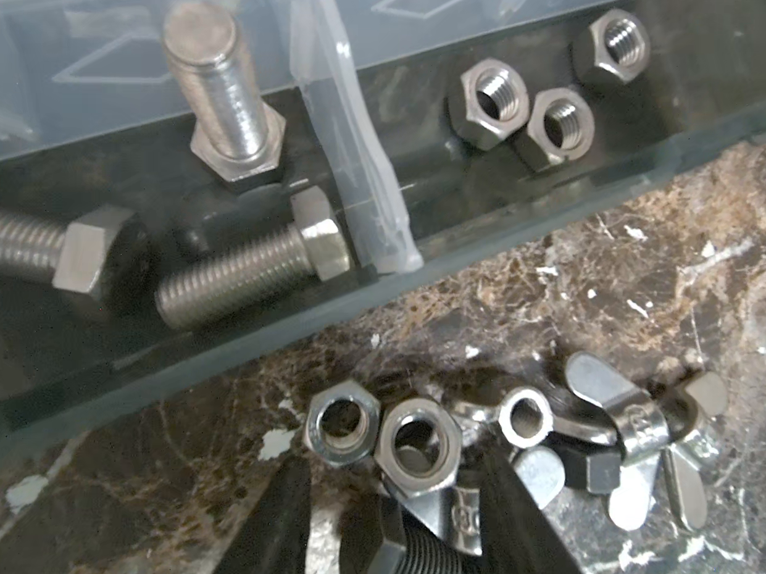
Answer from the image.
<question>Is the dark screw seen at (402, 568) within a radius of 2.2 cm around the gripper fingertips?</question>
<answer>No</answer>
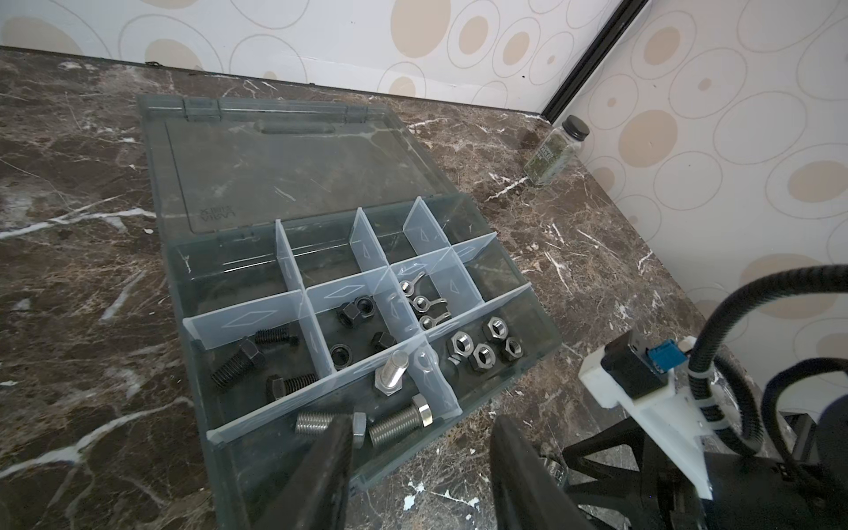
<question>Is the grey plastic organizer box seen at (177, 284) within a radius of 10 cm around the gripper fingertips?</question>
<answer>No</answer>
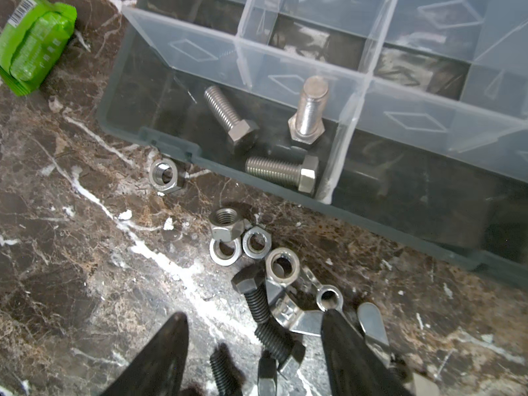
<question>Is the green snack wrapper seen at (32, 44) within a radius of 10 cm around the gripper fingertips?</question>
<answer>No</answer>
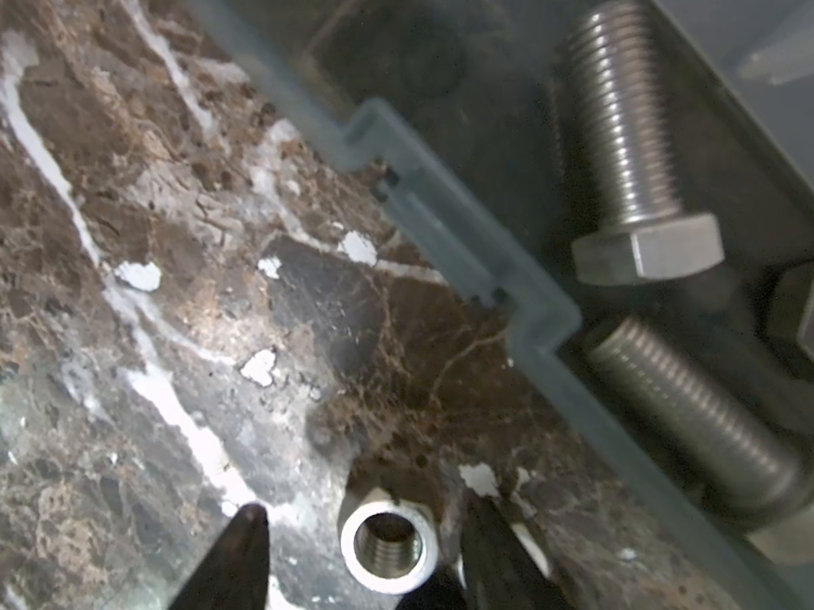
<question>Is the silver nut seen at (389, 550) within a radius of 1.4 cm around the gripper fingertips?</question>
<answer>No</answer>
